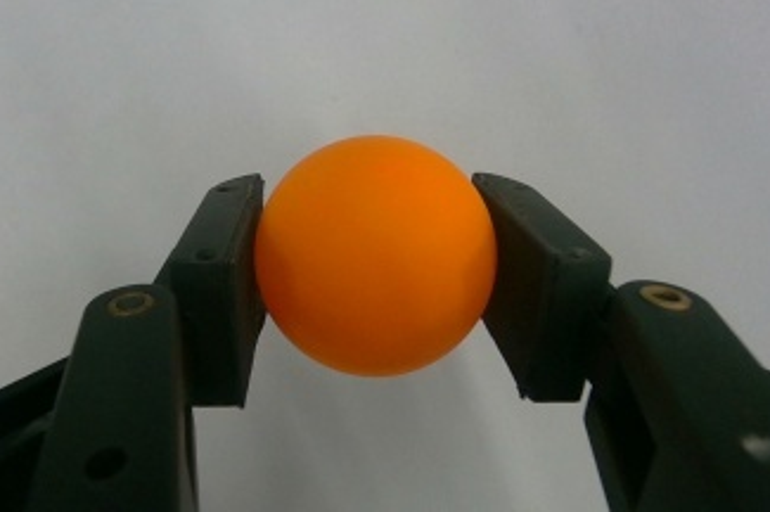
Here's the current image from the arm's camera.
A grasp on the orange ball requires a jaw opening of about 4.2 cm.
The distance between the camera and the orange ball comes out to 8.3 cm.
